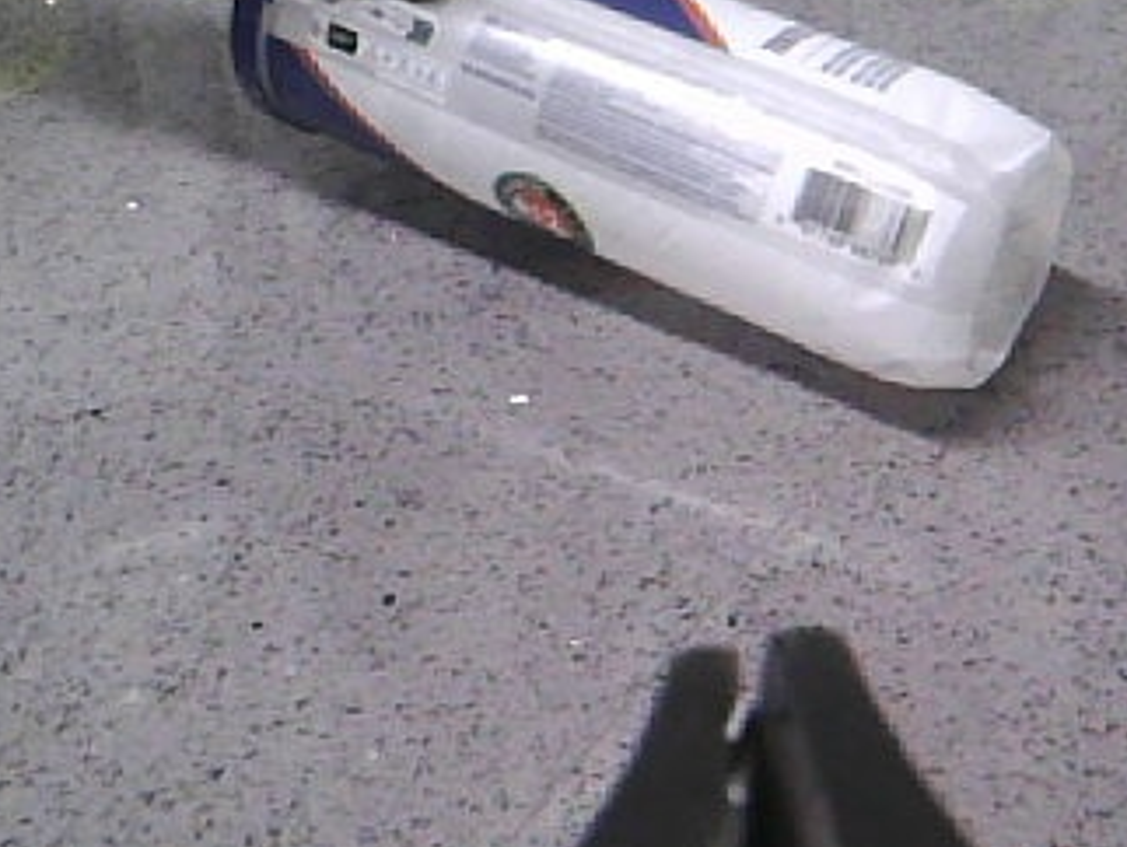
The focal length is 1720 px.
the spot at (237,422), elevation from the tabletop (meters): 0.000
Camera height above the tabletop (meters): 0.289
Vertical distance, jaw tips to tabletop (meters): 0.191
